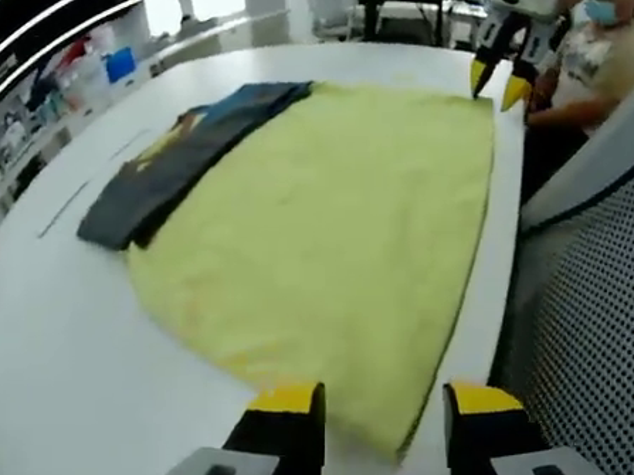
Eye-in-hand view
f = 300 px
Input: Could you estimate how far the yellow cloth @ <342, 236> is from the camera in inches? A rough figure will do. Don't use digits.
Output: seven inches
Input: I need to know which is nearer the camera, the dark shirt @ <186, 151> or pixel <376, 3>.
Output: the dark shirt @ <186, 151>
Input: So how far away from us is pixel <353, 306> in this picture in inches? A rough figure will do. Don't use digits.
Output: six inches
Input: Find the distance between pixel <193, 41> and the camera. Measure in inches. A rough figure will do. Don't use digits.
Output: eighty-seven inches
Input: Quick one: depth of pixel <558, 241> in inches? A rough figure will do. Don't use digits.
Output: five inches
Input: I'm checking: pixel <322, 302> further than 9.6 inches from the camera?
Output: no
Input: Range to pixel <280, 272> in inches? A rough figure will do. Don't use digits.
Output: seven inches
